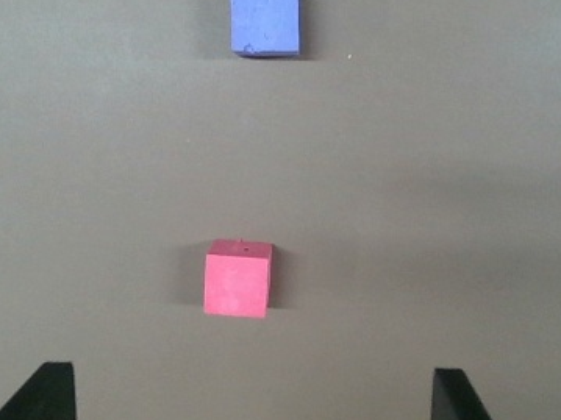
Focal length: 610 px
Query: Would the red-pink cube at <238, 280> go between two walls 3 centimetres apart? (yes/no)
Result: No
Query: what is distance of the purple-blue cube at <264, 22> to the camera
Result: 54.4 centimetres
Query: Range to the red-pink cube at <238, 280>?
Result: 57.6 centimetres
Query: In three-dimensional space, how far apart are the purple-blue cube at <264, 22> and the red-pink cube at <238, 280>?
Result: 24.1 centimetres
